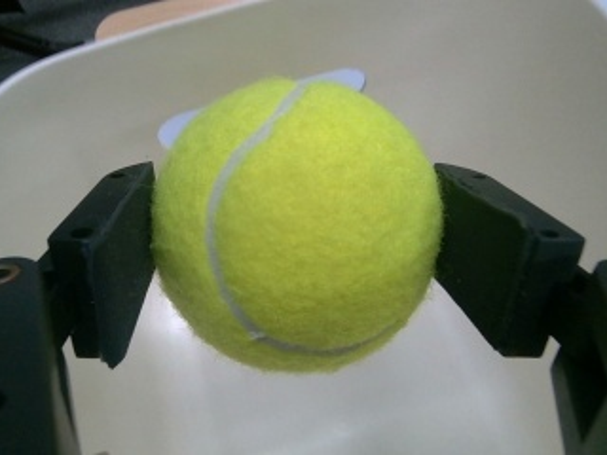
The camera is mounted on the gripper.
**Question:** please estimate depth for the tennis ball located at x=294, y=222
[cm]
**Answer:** 8.4cm

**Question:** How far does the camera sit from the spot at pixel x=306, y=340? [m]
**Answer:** 0.091m

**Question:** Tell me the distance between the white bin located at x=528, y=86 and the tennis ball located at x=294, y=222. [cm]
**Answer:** 10.6cm

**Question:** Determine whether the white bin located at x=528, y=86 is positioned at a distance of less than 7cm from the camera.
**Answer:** nope

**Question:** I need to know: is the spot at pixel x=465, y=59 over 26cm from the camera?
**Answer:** nope

